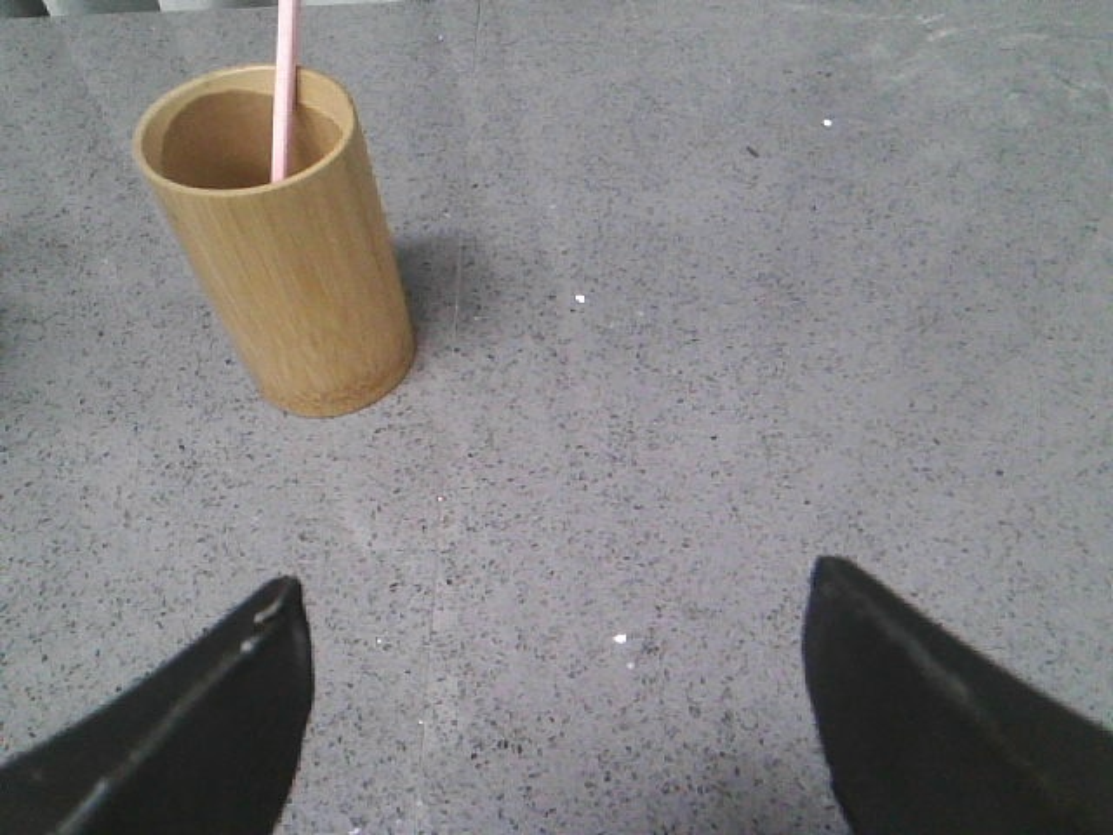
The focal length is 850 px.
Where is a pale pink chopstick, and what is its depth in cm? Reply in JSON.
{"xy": [284, 100], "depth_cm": 33.0}
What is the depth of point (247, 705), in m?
0.091
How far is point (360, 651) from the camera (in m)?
0.327
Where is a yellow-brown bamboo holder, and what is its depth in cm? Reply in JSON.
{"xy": [291, 256], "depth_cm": 31.4}
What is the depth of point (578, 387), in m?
0.401
